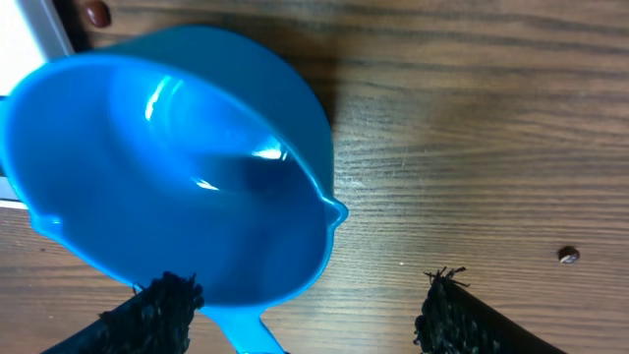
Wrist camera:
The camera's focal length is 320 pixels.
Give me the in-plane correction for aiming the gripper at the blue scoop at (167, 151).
Left: 2.2 inches, then up: 1.1 inches.
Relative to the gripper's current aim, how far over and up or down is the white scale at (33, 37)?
Left: 3.0 inches, then up: 2.7 inches.
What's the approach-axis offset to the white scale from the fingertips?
0.9 inches.
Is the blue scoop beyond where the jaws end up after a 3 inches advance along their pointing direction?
No.
